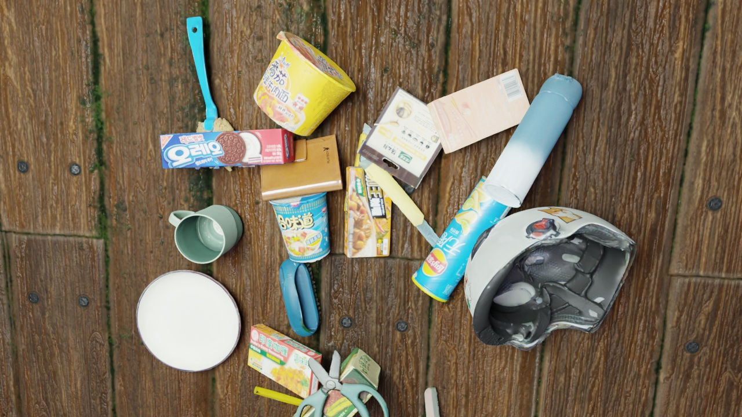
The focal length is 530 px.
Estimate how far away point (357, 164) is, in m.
0.897
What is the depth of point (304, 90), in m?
0.781
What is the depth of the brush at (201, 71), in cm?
88.5
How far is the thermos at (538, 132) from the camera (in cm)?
81.1
